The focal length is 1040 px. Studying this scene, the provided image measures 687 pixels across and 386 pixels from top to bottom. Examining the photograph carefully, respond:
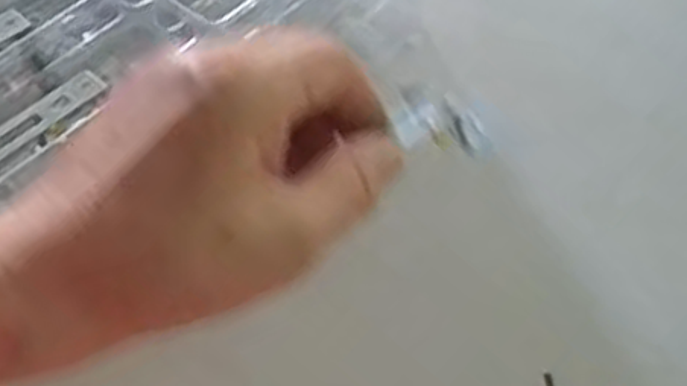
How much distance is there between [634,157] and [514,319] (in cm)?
14.0

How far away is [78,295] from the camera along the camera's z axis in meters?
0.284

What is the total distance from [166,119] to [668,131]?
38.2 centimetres

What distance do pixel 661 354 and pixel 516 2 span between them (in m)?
0.247

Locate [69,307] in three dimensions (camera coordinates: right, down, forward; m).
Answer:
(-0.074, 0.031, 0.285)

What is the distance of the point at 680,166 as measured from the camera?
1.905 feet

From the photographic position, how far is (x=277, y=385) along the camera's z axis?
455 millimetres

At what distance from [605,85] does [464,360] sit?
217 mm

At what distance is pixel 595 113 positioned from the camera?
1.960 ft

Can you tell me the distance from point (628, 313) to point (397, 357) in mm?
124

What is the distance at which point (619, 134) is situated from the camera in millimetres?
591

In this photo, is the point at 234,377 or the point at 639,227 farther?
the point at 639,227

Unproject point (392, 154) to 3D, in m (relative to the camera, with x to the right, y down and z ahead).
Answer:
(0.017, -0.013, 0.352)

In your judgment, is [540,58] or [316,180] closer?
[316,180]

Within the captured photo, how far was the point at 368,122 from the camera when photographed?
13.75 inches

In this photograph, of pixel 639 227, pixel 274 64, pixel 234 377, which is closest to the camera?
pixel 274 64

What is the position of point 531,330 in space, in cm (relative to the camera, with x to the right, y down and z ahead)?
(9.0, 6.6, 49.9)

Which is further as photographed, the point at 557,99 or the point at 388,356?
the point at 557,99

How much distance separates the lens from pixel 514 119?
1.920 feet

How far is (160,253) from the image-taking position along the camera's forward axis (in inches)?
11.33

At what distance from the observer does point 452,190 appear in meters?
0.546

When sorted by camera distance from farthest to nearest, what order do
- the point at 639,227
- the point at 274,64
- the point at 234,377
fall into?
the point at 639,227 > the point at 234,377 > the point at 274,64

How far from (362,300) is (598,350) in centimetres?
11.5
